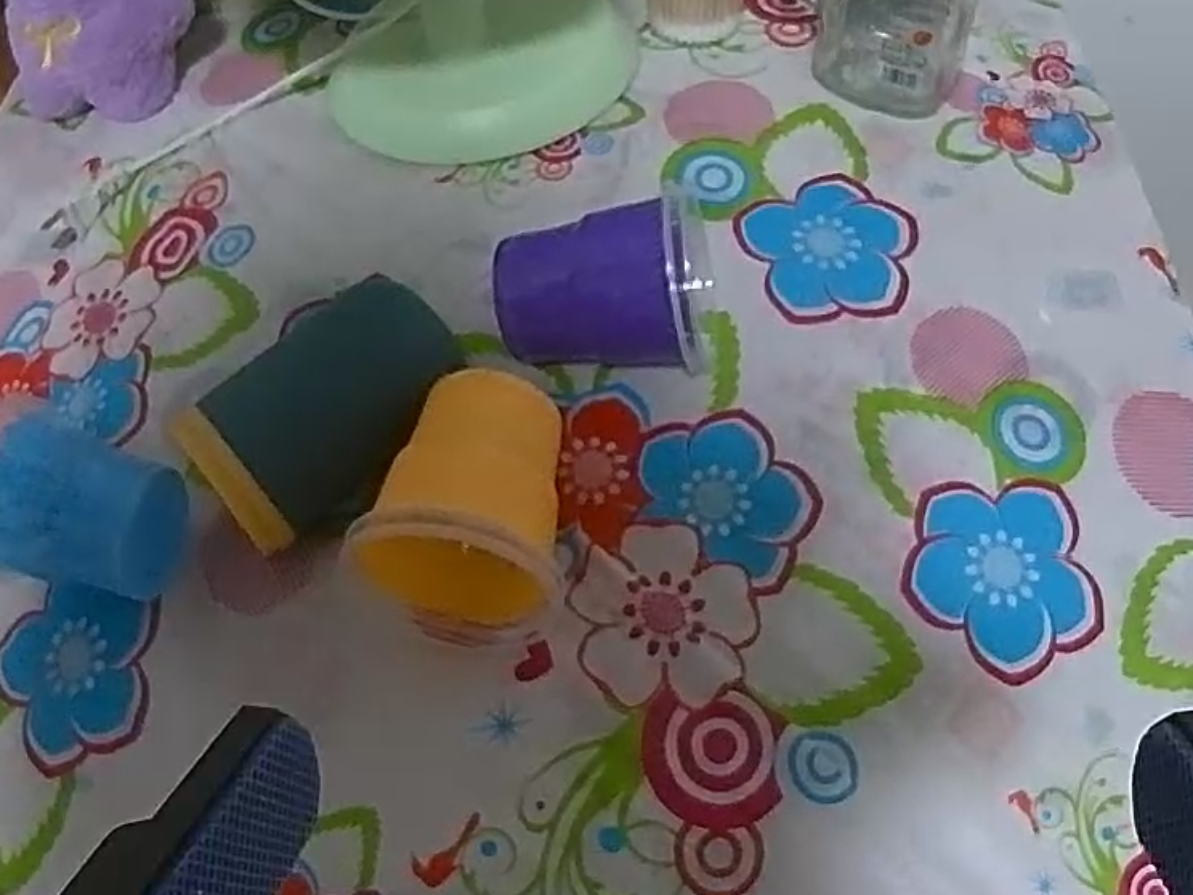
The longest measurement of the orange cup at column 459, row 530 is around 0.09 m.
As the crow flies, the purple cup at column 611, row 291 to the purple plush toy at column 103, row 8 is 0.37 m.
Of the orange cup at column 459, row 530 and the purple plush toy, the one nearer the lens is the orange cup.
